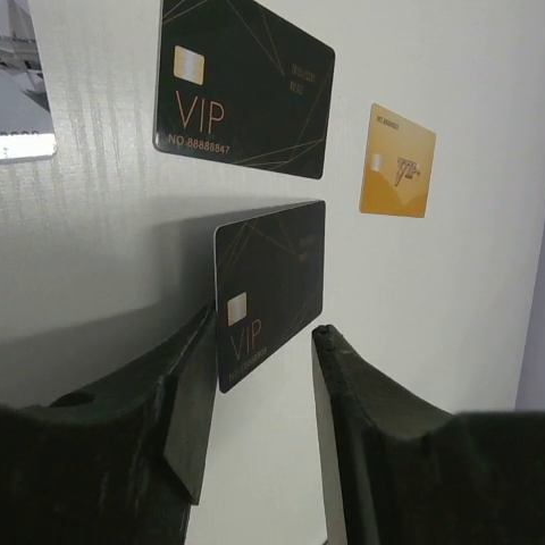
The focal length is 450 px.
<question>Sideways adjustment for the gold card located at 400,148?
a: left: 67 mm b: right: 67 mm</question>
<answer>b: right: 67 mm</answer>
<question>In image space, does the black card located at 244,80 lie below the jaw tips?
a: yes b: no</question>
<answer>b: no</answer>
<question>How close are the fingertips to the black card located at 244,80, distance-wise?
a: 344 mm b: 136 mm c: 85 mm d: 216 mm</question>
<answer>c: 85 mm</answer>
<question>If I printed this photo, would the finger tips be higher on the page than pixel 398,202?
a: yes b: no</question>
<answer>b: no</answer>
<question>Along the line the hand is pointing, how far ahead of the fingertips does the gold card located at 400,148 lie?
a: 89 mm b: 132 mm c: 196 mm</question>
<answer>b: 132 mm</answer>
